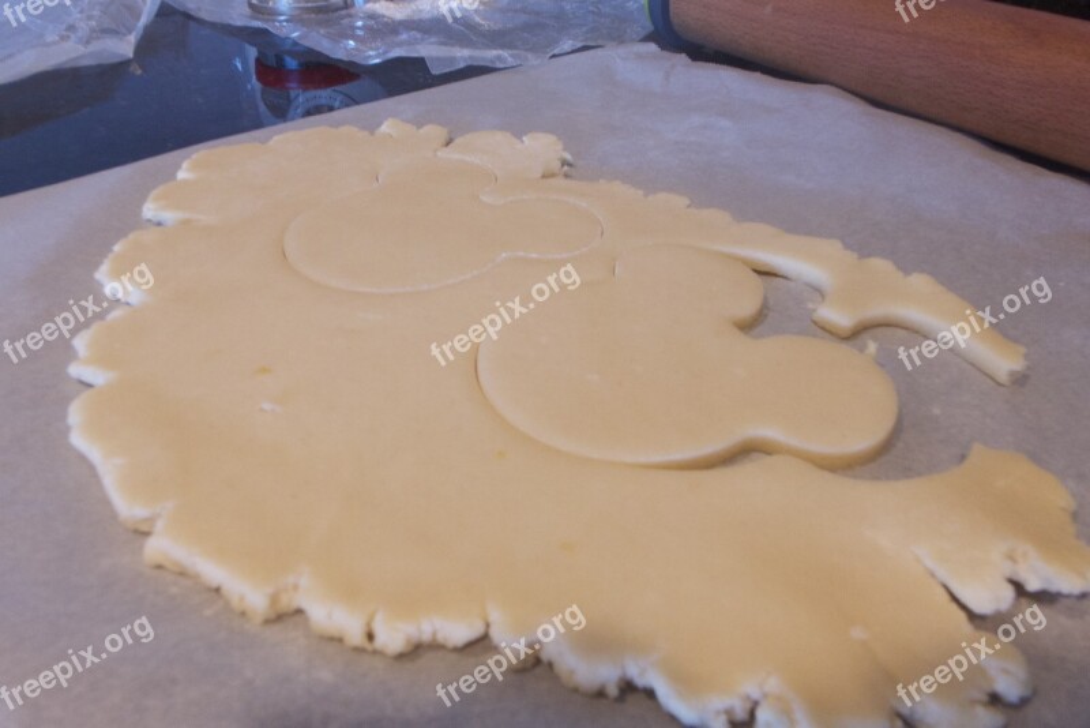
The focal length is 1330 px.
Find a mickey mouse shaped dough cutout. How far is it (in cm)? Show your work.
Location: (683, 372)
Opposite edges: (483, 344), (895, 401)
Size in the image = √((895 − 483)² + (401 − 344)²) = 416 px
Real size ≈ 8.8 cm
Depth = focal length × real size ÷ size in the image = 1330 × 8.8 ÷ 416 = 28.1 cm
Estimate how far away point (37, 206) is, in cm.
35.8
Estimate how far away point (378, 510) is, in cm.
25.3
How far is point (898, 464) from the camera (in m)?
0.274
